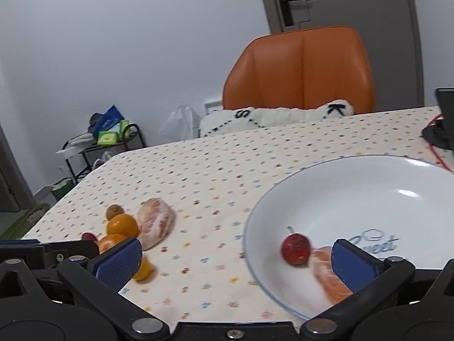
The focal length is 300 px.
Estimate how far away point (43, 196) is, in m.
2.414
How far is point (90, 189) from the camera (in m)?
0.495
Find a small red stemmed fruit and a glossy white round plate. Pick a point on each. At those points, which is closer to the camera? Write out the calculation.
Small red stemmed fruit: pixel (296, 248), depth ≈ 22.4 cm
Glossy white round plate: pixel (405, 177), depth ≈ 26.0 cm
Compare the depths: 22.4 < 26.0
Closer to the camera: small red stemmed fruit
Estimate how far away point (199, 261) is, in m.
0.272
